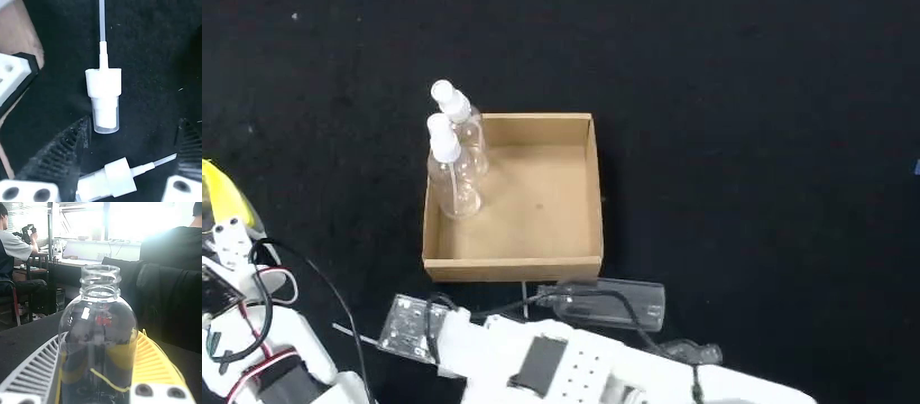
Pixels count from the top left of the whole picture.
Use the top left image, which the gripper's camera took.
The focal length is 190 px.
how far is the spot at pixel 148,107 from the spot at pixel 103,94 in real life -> 3.9 cm
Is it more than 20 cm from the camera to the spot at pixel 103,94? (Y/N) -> N
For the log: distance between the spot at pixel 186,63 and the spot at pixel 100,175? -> 9.8 cm
